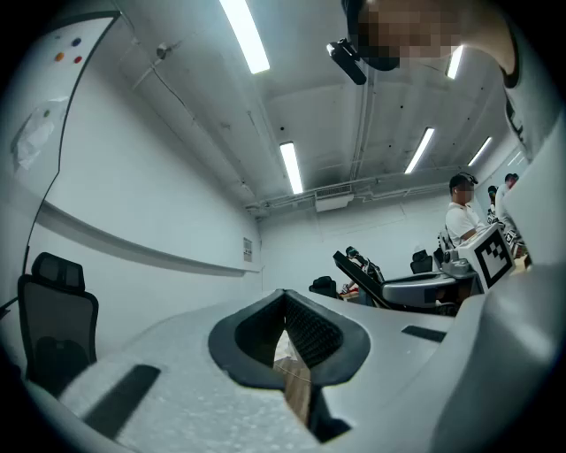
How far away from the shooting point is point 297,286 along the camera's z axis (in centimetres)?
324.2

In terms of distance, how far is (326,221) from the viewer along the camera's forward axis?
3.67 m

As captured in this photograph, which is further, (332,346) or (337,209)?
(337,209)

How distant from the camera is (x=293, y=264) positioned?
11.377 ft

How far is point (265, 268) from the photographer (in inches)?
141.28

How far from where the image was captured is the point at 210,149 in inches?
72.73

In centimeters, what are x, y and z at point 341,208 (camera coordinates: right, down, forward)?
(167.4, -52.6, 370.6)

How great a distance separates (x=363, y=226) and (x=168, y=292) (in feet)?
14.04

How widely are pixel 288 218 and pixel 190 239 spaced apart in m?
2.78

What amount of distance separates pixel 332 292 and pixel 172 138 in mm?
3748

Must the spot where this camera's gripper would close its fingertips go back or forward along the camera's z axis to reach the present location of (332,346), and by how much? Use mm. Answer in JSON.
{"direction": "back", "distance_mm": 51}

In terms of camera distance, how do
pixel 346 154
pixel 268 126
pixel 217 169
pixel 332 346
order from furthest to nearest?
pixel 346 154, pixel 217 169, pixel 268 126, pixel 332 346

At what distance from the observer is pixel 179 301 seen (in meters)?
1.32

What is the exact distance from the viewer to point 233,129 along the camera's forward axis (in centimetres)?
179.1

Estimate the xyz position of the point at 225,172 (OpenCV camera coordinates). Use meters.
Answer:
(-1.130, -1.034, 2.363)

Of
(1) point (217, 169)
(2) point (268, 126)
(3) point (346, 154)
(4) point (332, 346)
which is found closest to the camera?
(4) point (332, 346)

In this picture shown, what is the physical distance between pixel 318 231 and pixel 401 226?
2493 millimetres

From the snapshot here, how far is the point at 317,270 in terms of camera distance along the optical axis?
3.29 metres

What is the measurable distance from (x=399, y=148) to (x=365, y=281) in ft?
14.14

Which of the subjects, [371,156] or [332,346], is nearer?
[332,346]

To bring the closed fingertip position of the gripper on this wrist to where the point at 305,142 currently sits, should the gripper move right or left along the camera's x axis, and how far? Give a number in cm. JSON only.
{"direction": "right", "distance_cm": 40.0}

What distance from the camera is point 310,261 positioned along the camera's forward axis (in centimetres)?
340.1

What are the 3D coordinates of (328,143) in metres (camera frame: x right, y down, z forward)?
(0.888, -1.667, 2.373)

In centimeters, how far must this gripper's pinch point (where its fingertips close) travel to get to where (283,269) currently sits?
354.0

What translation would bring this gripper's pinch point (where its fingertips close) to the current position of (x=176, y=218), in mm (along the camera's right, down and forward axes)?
(-1380, -147, 1318)

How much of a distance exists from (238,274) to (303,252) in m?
1.75
